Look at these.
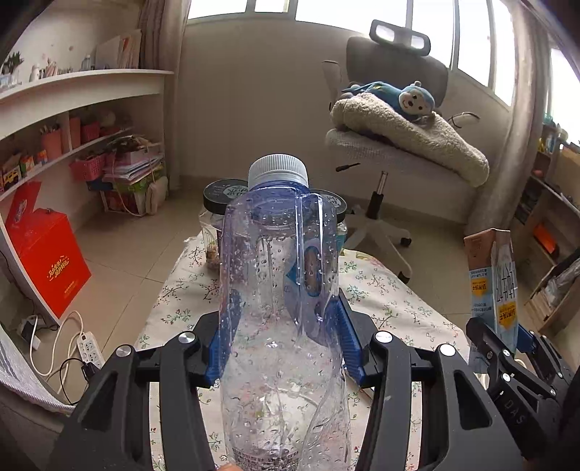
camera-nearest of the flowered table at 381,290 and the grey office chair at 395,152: The flowered table
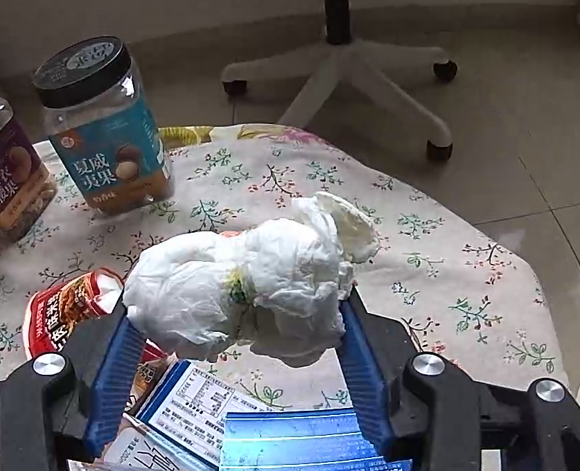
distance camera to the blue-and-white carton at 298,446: 204mm
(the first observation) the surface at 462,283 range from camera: 869mm
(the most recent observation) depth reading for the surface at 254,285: 102mm
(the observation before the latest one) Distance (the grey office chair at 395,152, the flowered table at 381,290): 383mm
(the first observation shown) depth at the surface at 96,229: 862mm
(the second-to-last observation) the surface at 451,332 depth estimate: 347mm
